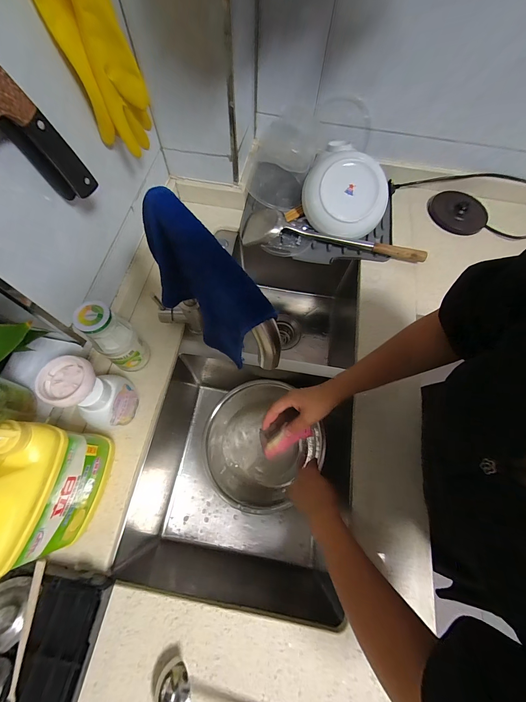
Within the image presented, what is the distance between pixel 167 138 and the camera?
22.48 inches

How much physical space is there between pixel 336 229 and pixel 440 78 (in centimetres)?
35.7

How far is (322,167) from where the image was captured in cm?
61.0

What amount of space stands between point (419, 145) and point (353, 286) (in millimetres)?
360

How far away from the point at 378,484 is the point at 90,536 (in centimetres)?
45.6

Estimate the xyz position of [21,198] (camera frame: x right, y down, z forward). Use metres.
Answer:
(-0.287, -0.182, 0.324)

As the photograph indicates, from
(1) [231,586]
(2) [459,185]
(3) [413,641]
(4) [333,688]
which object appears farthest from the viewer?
(2) [459,185]

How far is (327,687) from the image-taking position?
14.86 inches

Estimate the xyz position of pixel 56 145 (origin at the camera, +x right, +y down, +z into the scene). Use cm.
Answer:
(-22.7, -22.7, 29.9)

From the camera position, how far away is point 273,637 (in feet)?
1.28

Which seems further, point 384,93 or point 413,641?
point 384,93

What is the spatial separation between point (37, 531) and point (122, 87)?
0.56 m

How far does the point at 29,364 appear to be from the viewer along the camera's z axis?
1.406 feet

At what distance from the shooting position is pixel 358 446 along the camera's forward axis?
1.651ft

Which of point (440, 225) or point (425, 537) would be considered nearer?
point (425, 537)

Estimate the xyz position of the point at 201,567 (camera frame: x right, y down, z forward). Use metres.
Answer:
(-0.114, 0.401, 0.530)

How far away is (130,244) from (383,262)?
21.86 inches

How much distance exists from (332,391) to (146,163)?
0.63 metres

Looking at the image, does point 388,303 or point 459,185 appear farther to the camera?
point 459,185

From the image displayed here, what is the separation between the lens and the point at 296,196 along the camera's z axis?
2.366 ft

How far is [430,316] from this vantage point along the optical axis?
0.42 metres

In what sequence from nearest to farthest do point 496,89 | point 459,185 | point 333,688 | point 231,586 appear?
point 333,688 < point 231,586 < point 496,89 < point 459,185

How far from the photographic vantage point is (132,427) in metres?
0.49
